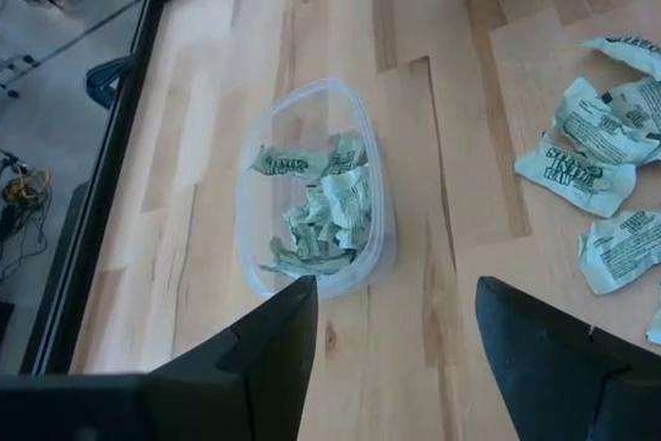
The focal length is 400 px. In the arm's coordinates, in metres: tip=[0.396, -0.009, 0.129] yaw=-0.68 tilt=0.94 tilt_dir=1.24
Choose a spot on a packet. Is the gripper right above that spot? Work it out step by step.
Packet: at (643, 238)
Going straight down, the gripper lands at: (481, 365)
Error right in the picture ≈ 0.083 m
Error up in the picture ≈ 0.047 m
Picture right, in the arm's axes = (cos(yaw), sin(yaw)) = (cos(-0.68), sin(-0.68)) = (0.778, -0.629)
Picture up, in the arm's axes = (-sin(yaw), cos(yaw)) = (0.629, 0.778)
Move = error right × picture right + error up × picture up = 0.083 × (0.778, -0.629) + 0.047 × (0.629, 0.778) = (0.094, -0.016) m
Goal = tip + move = (0.396, -0.009) + (0.094, -0.016) = (0.490, -0.025) m
Distance to move = √(0.094² + (-0.016)²) = 0.095 m
Lined up (within 0.02 m)? 0.095 ≥ 0.02, so no
